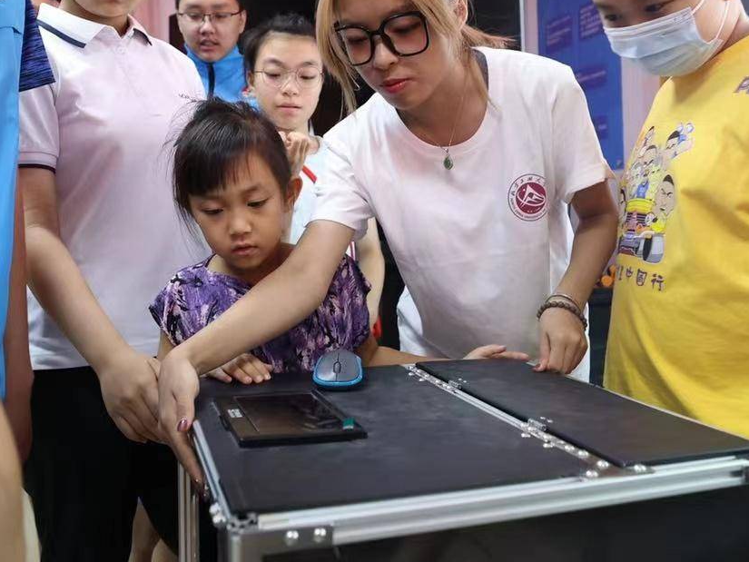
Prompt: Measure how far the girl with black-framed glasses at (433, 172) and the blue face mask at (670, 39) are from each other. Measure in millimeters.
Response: 302 millimeters or so.

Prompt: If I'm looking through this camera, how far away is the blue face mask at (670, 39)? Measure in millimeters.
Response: Approximately 970 millimeters.

